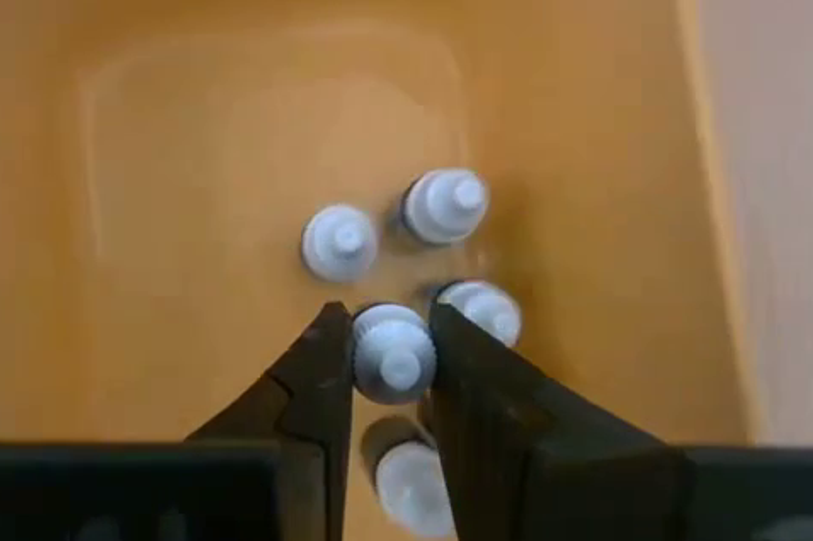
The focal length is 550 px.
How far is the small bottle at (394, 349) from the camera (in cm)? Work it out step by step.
Actual size ≈ 1.8 cm
Edge pixels: (394, 305), (394, 404)
Size in the image = 404 - 305 = 99 px
Depth = focal length · actual size / size in the image = 550 · 1.8 / 99 = 10.0 cm
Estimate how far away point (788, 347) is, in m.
0.167
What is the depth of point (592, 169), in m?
0.115
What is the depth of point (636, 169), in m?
0.104
